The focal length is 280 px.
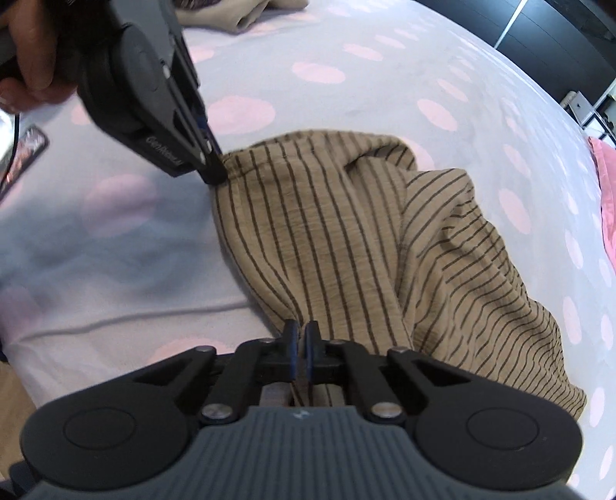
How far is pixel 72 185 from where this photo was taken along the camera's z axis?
0.205m

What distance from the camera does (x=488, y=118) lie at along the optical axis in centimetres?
41.0

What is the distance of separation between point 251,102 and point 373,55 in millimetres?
283

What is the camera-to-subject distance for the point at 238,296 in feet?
0.644

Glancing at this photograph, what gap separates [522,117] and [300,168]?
682 millimetres

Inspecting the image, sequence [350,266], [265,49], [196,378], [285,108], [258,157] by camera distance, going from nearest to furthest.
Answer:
1. [196,378]
2. [350,266]
3. [258,157]
4. [285,108]
5. [265,49]

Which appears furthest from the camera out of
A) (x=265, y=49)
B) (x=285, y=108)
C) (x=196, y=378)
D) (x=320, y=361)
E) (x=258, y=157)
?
(x=265, y=49)

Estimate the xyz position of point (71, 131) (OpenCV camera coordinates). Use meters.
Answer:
(-0.268, -0.149, 0.229)

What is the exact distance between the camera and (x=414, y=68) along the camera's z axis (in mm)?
419

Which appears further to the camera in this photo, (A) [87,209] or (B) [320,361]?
(A) [87,209]

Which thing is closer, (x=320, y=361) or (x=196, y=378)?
(x=196, y=378)

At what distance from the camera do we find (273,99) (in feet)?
0.949

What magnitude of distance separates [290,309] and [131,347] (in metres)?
0.116

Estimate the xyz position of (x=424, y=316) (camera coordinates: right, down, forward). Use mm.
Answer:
(87, 40, 190)

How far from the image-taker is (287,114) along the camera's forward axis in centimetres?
28.2

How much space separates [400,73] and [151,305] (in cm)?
48.6

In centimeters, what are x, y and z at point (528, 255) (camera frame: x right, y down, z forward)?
(28.2, -0.5, 28.1)

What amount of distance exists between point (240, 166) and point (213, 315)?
0.345 ft

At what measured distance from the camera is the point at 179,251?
201 millimetres

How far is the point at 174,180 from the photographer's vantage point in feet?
0.732

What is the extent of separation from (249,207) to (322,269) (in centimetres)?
6.9

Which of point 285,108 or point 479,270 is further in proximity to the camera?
point 285,108

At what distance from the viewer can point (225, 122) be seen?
0.857ft
